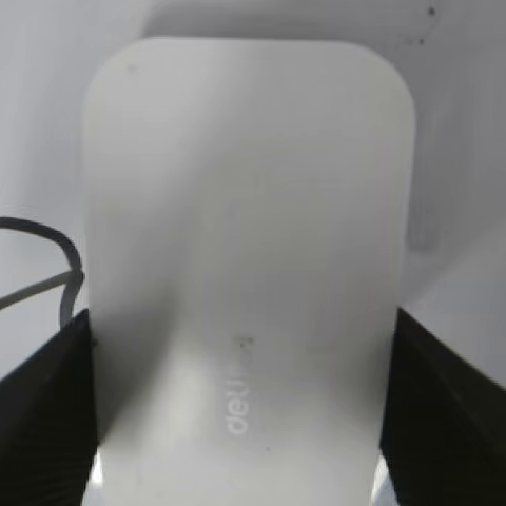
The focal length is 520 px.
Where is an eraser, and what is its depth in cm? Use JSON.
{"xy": [246, 265], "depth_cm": 9.9}
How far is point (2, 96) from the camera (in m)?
0.137
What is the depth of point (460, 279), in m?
0.145
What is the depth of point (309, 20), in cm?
12.6
